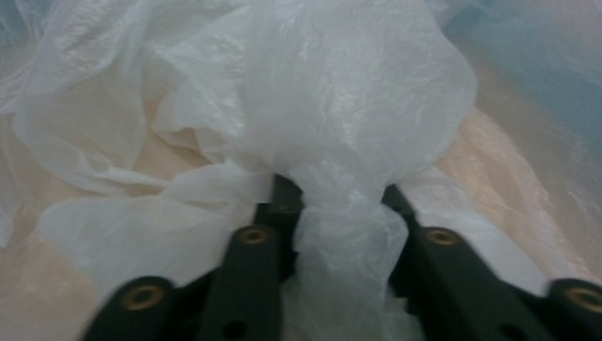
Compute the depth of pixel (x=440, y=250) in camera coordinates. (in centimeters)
approx. 6.8 centimeters

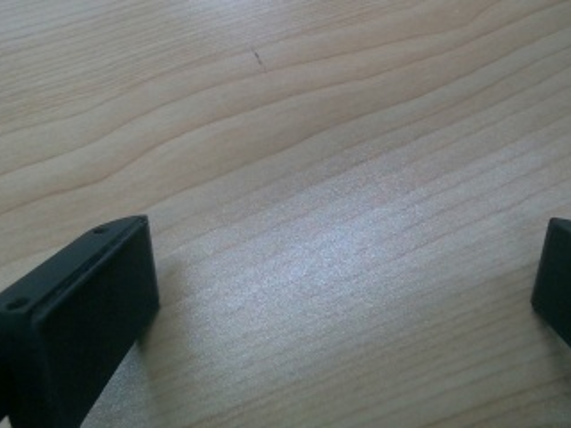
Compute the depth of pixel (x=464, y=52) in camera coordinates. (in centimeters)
approx. 13.3 centimeters

